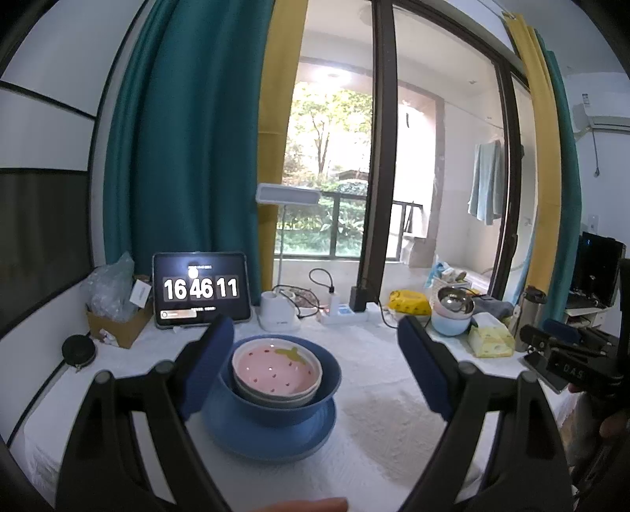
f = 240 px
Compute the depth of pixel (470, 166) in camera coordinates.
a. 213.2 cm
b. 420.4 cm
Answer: a
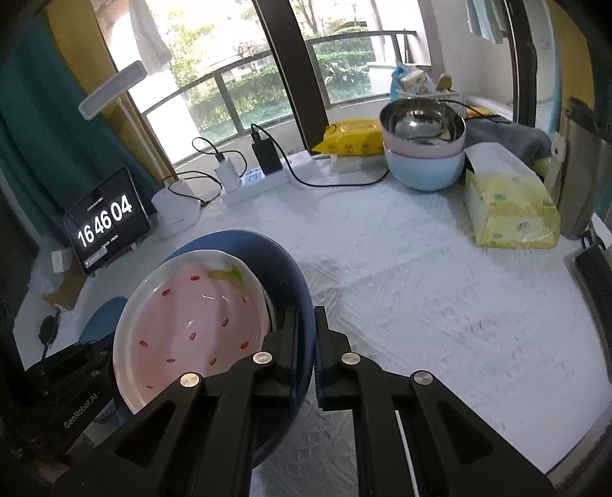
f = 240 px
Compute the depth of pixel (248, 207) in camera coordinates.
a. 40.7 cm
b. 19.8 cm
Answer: a
